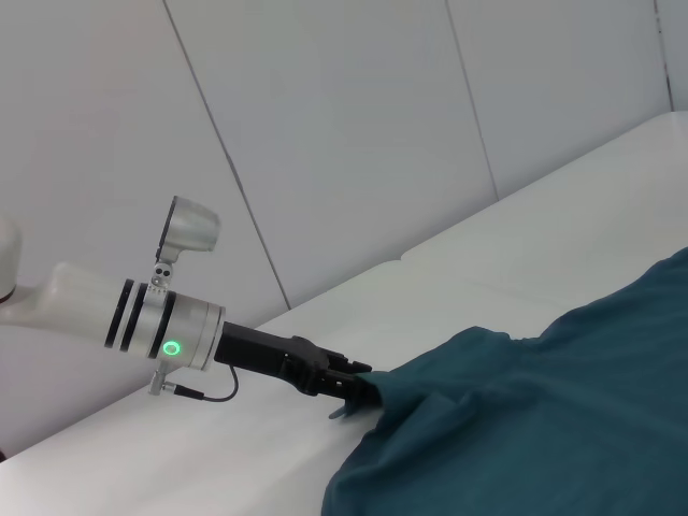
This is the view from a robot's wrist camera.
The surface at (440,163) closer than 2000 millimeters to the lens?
Yes

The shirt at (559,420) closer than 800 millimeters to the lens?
Yes

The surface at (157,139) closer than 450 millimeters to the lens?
No

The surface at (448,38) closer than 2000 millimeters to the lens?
Yes

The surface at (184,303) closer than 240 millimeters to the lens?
No

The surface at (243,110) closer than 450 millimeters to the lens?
No

